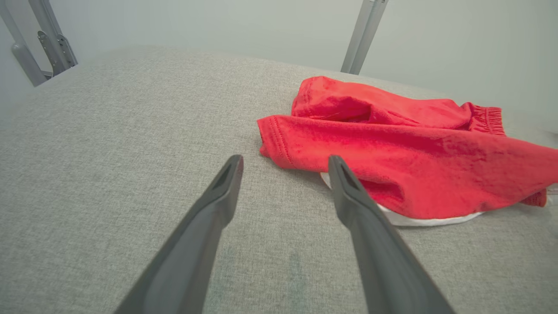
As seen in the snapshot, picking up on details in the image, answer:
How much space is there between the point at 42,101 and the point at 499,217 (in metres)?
0.478

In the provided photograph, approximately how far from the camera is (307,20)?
0.604 metres

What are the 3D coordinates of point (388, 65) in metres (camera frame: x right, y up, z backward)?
(0.355, 0.284, -0.692)

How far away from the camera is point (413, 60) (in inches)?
26.61

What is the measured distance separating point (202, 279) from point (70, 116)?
24.6 cm

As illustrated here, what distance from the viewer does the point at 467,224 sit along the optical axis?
0.594 ft

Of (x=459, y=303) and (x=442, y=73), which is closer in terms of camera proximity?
(x=459, y=303)

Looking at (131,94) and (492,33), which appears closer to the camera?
(131,94)

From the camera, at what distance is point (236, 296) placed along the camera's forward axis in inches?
5.00

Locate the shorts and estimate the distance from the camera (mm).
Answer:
(414, 162), 187 mm

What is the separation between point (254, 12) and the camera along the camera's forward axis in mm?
590

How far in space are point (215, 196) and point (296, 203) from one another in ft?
0.332

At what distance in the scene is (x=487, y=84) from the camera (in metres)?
0.720

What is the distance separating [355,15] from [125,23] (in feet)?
2.171

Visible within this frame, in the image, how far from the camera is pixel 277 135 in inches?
7.55

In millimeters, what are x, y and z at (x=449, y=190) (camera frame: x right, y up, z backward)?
(147, -33, -182)

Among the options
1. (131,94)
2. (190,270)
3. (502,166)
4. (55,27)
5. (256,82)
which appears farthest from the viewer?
(55,27)

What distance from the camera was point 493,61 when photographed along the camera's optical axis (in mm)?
660
